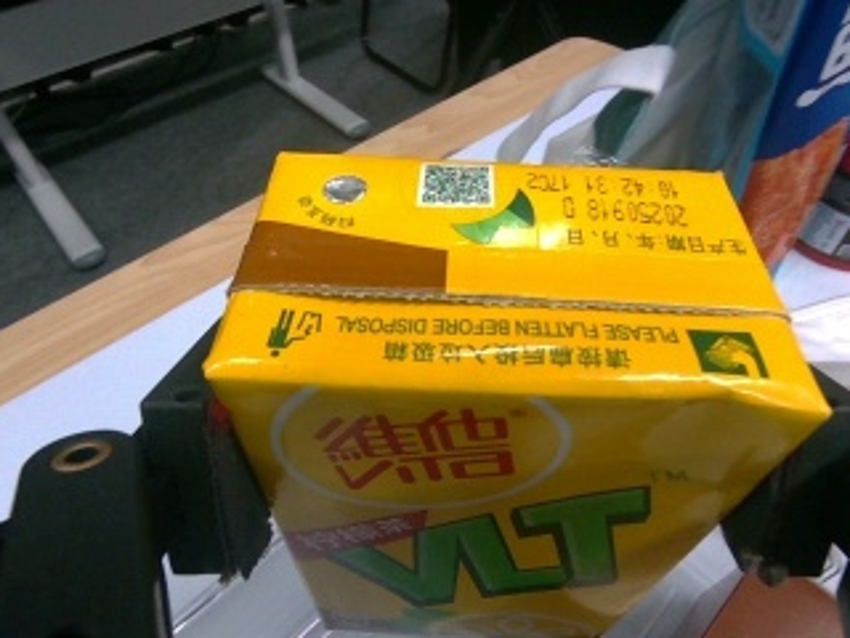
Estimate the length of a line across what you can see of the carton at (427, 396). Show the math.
Real size ~ 7.0 cm
Endpoints: (207, 386), (830, 415)
Apparent size = sqrt((830 - 207)**2 + (415 - 386)**2) = 624 px
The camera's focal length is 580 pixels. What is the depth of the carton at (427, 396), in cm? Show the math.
Depth = focal length * real size / apparent size = 580 * 7.0 / 624 = 6.5 cm
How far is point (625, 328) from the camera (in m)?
0.068
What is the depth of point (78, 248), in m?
1.274
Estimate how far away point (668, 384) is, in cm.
6.4
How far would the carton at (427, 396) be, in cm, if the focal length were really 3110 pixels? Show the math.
Depth = focal length * real size / apparent size = 3110 * 7.0 / 624 = 34.9 cm
